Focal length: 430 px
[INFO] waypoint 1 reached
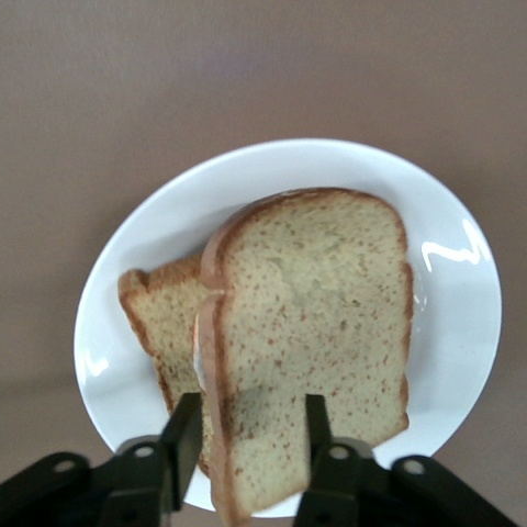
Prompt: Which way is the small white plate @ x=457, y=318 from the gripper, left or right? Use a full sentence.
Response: Measured against the claw, the small white plate @ x=457, y=318 lies right.

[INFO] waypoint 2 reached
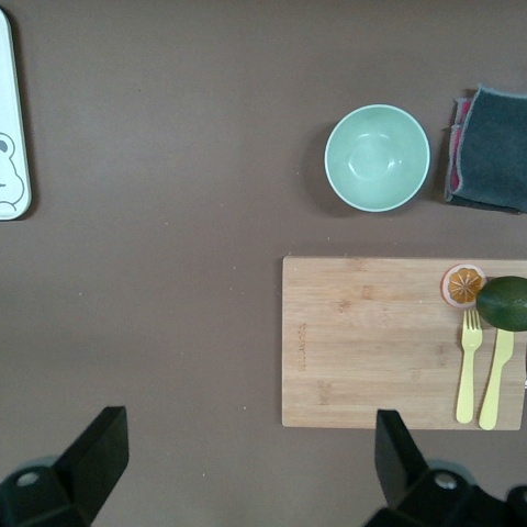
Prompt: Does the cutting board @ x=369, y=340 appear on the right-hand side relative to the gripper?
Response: Yes

